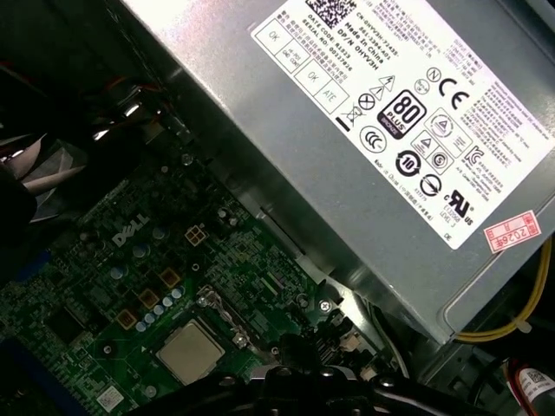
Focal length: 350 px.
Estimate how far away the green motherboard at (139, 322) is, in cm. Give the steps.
Actual size ≈ 15.9 cm
Edge pixels: (68, 391), (251, 216)
Size in the image = sqrt((251 - 68)^2 + (391 - 216)^2) = 253 px
Distance = focal length * actual size / size in the image = 350 * 15.9 / 253 = 22.0 cm
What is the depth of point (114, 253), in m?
0.219
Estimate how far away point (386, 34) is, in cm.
9.0
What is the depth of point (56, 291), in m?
0.215
